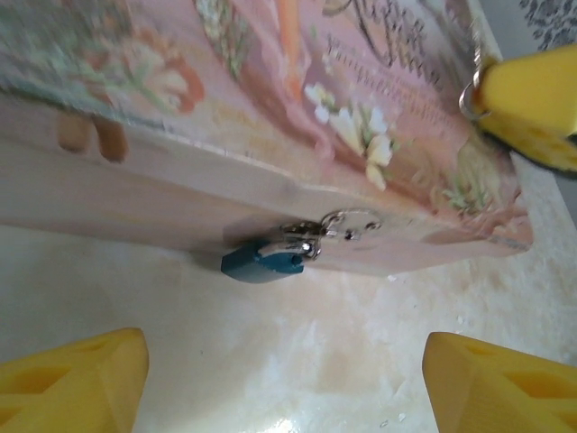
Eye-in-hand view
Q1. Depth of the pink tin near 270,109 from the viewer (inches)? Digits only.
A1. 3.5

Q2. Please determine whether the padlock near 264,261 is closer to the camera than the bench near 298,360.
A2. yes

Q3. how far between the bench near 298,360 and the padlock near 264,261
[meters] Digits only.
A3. 0.066

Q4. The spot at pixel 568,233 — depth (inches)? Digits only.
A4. 20.0

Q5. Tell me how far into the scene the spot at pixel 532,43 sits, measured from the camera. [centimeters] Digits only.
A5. 59.7

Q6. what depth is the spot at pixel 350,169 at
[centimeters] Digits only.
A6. 10.1

